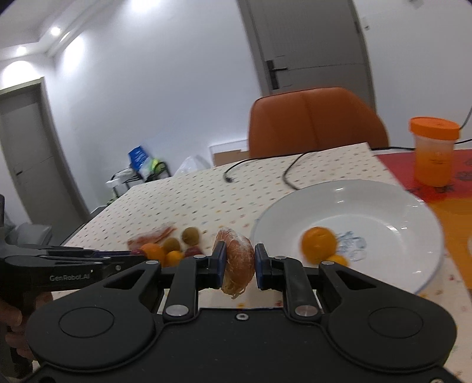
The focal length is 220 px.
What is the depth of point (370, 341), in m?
0.039
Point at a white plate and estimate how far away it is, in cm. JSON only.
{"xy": [389, 234], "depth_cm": 21.1}
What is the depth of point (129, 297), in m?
0.058
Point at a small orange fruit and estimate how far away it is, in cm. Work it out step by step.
Position in the image: (318, 241)
Endpoints: (302, 253), (334, 234)
Span in pixels = √((334 − 302)² + (253 − 234)²) = 37 px
True span ≈ 3.6 cm
Depth = focal length × true span / span in pixels = 220 × 3.6 / 37 = 21.4 cm
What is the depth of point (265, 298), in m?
0.198
